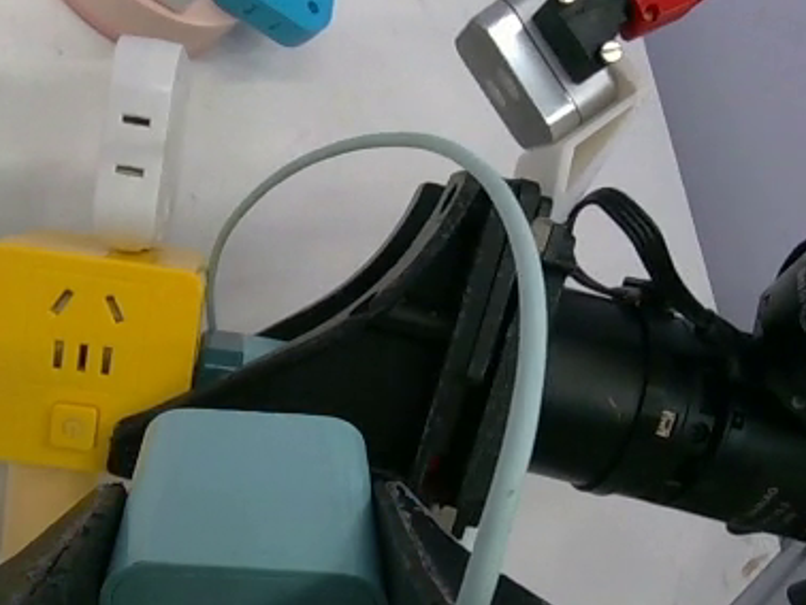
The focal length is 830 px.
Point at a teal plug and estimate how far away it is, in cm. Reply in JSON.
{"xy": [250, 529], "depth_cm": 12.1}
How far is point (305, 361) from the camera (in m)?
0.208
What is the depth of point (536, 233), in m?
0.203
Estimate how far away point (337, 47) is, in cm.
41.6
